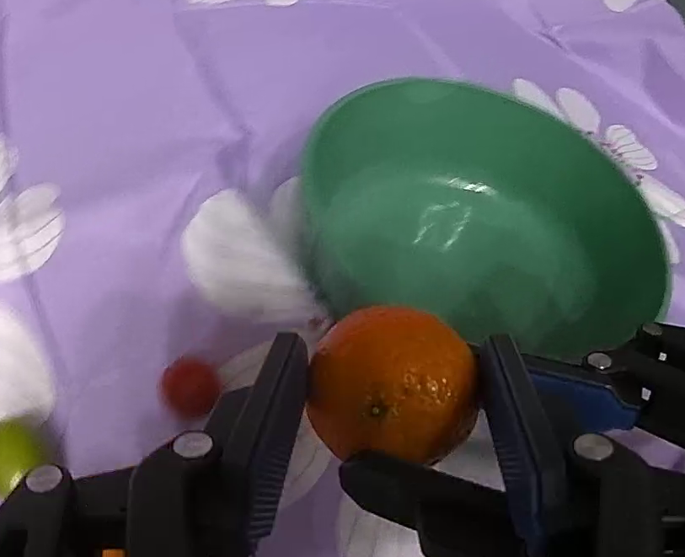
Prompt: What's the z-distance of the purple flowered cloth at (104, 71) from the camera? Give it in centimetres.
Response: 35.4 cm.

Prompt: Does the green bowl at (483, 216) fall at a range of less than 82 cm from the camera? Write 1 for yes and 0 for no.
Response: 1

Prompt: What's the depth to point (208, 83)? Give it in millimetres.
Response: 356 mm.

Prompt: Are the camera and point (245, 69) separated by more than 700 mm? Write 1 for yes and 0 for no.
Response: 0

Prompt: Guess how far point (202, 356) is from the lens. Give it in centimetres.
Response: 24.5 cm.

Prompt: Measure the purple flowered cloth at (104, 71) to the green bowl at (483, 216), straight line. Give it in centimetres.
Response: 31.0 cm.

